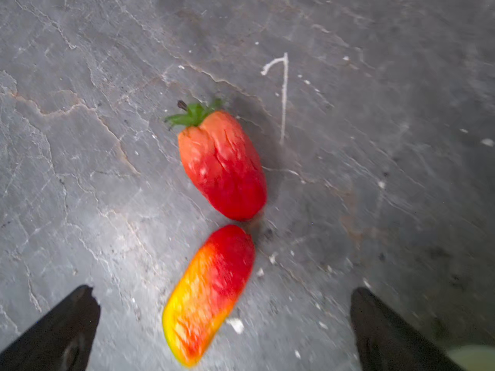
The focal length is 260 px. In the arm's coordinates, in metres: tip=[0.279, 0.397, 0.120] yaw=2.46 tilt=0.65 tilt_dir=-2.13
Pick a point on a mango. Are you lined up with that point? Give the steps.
Mango: pixel (207, 295)
Spot straight below the gripper: (238, 251)
Gap right in the picture ≈ -0.020 m
Gap up in the picture ≈ -0.024 m
Picture right, in the arm's axes = (cos(yaw), sin(yaw)) = (cos(2.46), sin(2.46)) = (-0.777, 0.630)
Picture up, in the arm's axes = (-sin(yaw), cos(yaw)) = (-0.630, -0.777)
Move = gap right × picture right + gap up × picture up = -0.020 × (-0.777, 0.630) + (-0.024) × (-0.630, -0.777) = (0.031, 0.006) m
Target = tip + move = (0.279, 0.397) + (0.031, 0.006) = (0.310, 0.403) m
Length of the move = √(0.031² + 0.006²) = 0.032 m
Lined up (within 0.02 m)? 0.032 ≥ 0.02, so no
